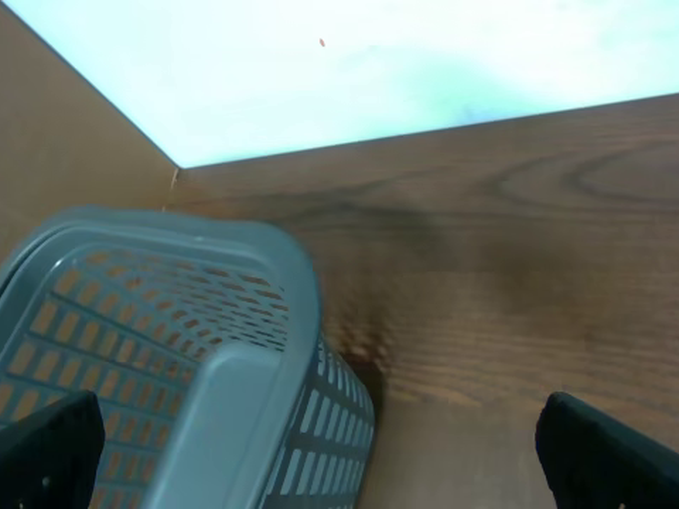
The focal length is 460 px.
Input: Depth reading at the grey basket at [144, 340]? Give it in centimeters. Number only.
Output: 47.3
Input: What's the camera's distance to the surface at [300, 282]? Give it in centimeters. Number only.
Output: 24.7
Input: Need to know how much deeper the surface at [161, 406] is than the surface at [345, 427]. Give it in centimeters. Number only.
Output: 15.2
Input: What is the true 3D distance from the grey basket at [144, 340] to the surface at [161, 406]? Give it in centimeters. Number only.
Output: 8.5
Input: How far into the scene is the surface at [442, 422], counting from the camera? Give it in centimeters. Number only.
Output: 45.1
